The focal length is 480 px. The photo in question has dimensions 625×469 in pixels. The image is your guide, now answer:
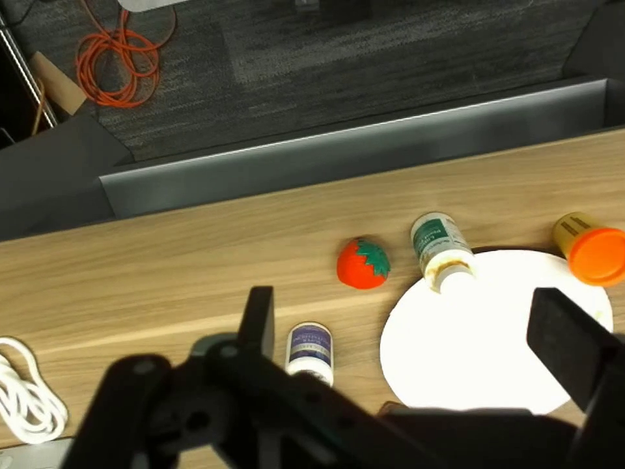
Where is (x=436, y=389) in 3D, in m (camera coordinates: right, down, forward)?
(0.131, 0.164, 0.504)

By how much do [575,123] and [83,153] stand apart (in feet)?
4.324

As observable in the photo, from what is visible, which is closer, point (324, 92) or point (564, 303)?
point (564, 303)

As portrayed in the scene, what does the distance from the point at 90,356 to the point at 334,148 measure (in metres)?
0.889

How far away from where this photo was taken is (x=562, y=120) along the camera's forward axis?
121.8cm

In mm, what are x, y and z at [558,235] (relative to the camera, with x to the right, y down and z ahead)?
(215, 1, 416)

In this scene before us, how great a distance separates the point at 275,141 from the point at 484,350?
3.041 feet

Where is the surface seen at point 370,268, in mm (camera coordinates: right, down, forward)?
(49, 29, 405)

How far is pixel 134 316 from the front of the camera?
0.483 m

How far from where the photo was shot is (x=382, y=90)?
1.448 m

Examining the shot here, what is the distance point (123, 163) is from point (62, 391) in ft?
3.483

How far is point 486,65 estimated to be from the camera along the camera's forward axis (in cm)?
140.5

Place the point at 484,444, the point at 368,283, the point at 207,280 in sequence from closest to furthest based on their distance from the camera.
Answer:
1. the point at 484,444
2. the point at 368,283
3. the point at 207,280

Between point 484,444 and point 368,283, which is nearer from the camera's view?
point 484,444

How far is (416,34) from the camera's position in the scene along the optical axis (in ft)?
4.508

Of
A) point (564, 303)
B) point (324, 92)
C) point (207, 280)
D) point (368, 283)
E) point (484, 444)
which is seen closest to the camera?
point (484, 444)

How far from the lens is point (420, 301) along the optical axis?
0.443m

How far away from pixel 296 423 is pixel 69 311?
468 millimetres

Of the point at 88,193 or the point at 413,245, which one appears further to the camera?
the point at 88,193

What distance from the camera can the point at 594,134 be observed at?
394mm

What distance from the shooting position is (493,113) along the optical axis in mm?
1217

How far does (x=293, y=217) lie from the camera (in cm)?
43.2

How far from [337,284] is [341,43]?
3.652 ft
